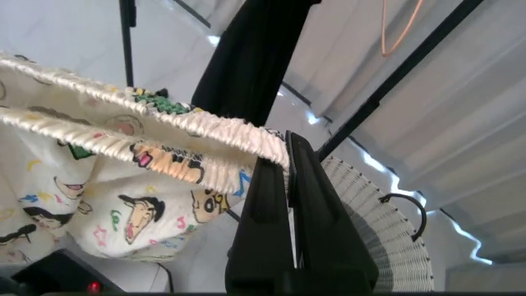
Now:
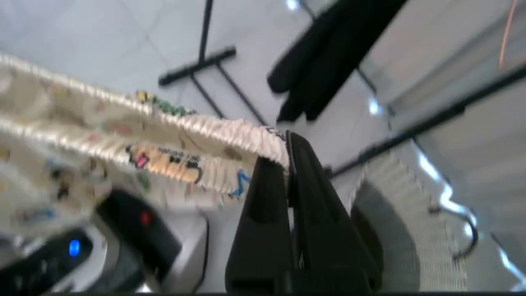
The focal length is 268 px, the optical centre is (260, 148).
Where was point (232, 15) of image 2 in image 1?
[157, 58]
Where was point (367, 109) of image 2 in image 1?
[307, 122]
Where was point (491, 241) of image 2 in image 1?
[442, 215]
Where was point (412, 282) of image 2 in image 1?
[385, 271]
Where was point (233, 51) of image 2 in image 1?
[164, 94]
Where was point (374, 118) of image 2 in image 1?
[315, 129]
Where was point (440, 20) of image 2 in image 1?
[346, 32]
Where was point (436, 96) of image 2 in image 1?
[361, 98]
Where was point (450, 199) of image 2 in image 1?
[399, 187]
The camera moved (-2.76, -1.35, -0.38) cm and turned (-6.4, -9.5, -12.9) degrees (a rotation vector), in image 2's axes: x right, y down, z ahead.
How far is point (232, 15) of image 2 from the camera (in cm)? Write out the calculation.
Same point in image 1: (157, 58)
Lens distortion: small
Corrected for the turn = (157, 58) rotated by (6.4, 9.5, 12.9) degrees = (227, 12)
Parallax in x = 227 - 232 = -5 px, too small to triangulate
Depth by eye ≈ 139.6 cm
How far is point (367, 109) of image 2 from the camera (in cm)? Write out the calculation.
Same point in image 1: (307, 122)
Lens distortion: small
Corrected for the turn = (307, 122) rotated by (6.4, 9.5, 12.9) degrees = (364, 107)
Parallax in x = 364 - 367 = -3 px, too small to triangulate
Depth by eye ≈ 143.6 cm
